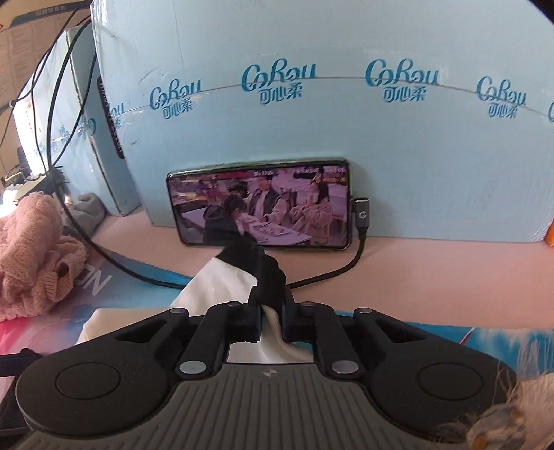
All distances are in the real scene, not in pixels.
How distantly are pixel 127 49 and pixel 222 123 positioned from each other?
0.383 feet

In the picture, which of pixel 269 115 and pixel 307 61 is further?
pixel 269 115

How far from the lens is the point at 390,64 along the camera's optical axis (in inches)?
5.19

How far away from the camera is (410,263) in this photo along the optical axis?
18.5cm

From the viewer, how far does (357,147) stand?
0.570ft

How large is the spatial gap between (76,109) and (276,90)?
24.7cm

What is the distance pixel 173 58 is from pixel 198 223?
146 mm

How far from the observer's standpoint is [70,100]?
0.217 meters

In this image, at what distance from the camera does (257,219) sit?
0.698ft

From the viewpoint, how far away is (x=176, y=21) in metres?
0.139

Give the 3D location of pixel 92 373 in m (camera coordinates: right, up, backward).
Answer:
(-0.043, -0.035, -0.045)

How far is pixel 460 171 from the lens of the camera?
0.527ft

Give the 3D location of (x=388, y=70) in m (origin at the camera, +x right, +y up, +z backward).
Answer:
(0.080, 0.107, -0.135)

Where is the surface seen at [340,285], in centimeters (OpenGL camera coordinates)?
(5.3, -4.0, -18.3)

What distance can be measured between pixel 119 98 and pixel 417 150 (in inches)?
10.09

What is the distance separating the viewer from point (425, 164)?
0.547ft

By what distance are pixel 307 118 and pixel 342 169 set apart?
0.044 meters

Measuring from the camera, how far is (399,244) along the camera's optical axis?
0.674ft

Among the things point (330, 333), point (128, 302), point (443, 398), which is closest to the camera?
point (443, 398)

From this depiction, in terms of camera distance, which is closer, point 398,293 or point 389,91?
point 389,91

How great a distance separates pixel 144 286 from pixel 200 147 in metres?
0.130

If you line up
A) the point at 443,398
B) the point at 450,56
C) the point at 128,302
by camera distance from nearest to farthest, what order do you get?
the point at 443,398
the point at 450,56
the point at 128,302

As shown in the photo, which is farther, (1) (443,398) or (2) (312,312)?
(2) (312,312)
